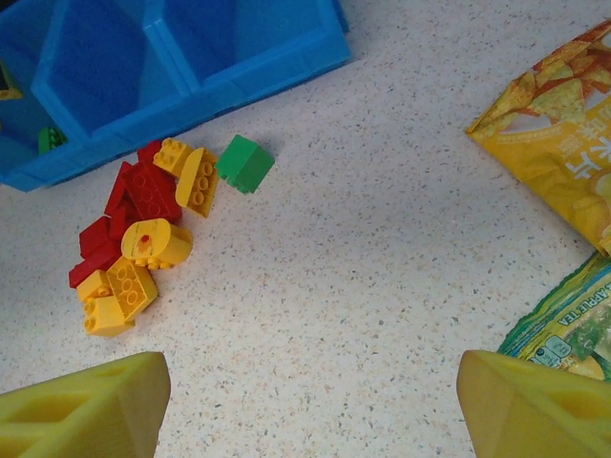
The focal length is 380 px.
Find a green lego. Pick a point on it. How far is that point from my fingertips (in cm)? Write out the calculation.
Where the fingertips would meet: at (312, 371), depth ≈ 9.3 cm
Green lego: at (244, 162), depth ≈ 33.3 cm
Ahead = object depth − fingertip depth = 33.3 − 9.3 = 24.0 cm
Right of the fingertips ≈ -5.7 cm
Down from the fingertips ≈ -9.7 cm
Distance = √(ahead² + right² + down²) = √(24.0² + (-5.7)² + (-9.7)²) = 26.5 cm
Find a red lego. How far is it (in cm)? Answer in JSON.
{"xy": [94, 236], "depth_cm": 38.8}
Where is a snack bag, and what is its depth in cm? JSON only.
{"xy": [546, 128], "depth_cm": 24.1}
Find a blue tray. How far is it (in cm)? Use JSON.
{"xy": [121, 73], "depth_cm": 48.1}
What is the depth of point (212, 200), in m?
0.377
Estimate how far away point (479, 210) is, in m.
0.266
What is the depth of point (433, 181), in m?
0.287
